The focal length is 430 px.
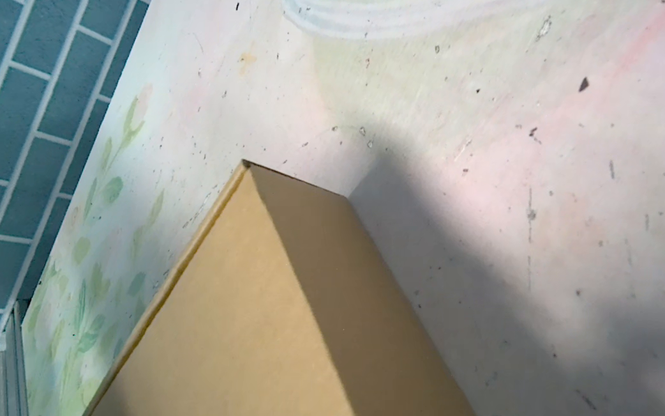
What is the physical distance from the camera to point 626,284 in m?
0.104

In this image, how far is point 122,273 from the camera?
0.389 m

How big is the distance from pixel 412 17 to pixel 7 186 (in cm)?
57.3

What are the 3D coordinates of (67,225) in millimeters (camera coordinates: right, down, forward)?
(-292, 18, 558)

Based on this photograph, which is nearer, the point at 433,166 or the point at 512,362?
the point at 512,362

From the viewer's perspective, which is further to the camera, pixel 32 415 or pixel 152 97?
pixel 32 415

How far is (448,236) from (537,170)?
3.8 centimetres

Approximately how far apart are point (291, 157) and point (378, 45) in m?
0.073

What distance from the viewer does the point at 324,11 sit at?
25.1 centimetres

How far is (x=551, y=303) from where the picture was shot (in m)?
0.119

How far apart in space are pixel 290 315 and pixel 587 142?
0.327 feet

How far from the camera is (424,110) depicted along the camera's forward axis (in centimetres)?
17.4

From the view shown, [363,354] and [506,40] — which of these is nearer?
[363,354]

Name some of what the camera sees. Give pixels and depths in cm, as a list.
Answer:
- box [240,380]: 13.1 cm

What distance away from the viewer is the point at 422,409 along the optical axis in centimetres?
11.4

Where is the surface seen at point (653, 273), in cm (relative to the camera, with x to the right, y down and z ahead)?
(8.4, 1.6, 10.0)

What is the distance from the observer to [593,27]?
0.126 metres

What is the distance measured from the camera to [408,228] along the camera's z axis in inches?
6.59
